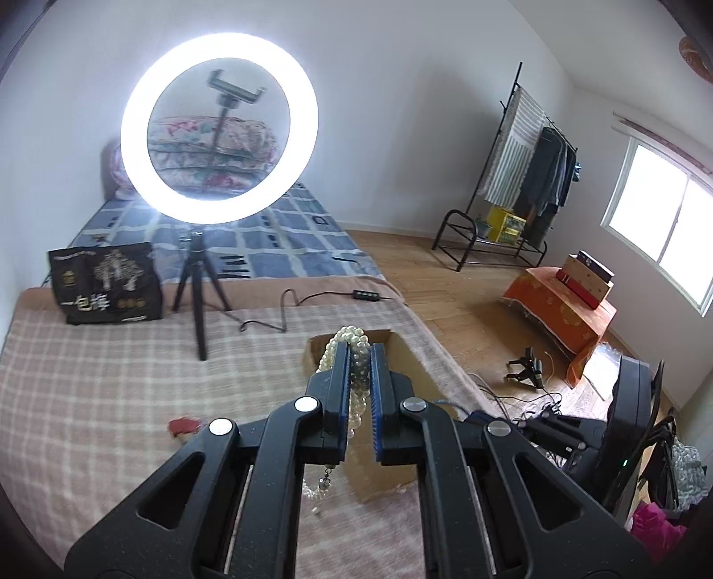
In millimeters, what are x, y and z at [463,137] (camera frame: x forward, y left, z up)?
(1811, -819, 1111)

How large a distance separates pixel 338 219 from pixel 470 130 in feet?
4.164

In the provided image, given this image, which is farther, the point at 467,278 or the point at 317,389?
the point at 467,278

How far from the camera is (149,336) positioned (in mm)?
358

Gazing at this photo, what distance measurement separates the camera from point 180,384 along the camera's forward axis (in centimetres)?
31.9

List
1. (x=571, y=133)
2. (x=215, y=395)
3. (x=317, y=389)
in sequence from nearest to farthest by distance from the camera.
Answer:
1. (x=317, y=389)
2. (x=215, y=395)
3. (x=571, y=133)

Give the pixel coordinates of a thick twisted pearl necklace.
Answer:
(352, 343)

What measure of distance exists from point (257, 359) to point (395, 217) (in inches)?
69.43

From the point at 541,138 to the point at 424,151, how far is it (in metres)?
1.036

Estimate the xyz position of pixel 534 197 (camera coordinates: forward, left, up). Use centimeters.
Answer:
(179.5, -140.6, 66.4)

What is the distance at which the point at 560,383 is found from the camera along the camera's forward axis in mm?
1058

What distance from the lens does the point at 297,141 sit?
1.004 ft

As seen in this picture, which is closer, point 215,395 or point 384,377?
point 384,377

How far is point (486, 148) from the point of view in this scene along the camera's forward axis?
6.385 ft

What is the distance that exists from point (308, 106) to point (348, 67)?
4.576 feet

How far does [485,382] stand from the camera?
96.4 cm

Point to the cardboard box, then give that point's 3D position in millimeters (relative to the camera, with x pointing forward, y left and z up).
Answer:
(401, 356), at (453, -74, -130)

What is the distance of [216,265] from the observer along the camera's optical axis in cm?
61.2

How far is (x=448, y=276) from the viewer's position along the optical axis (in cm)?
171.2
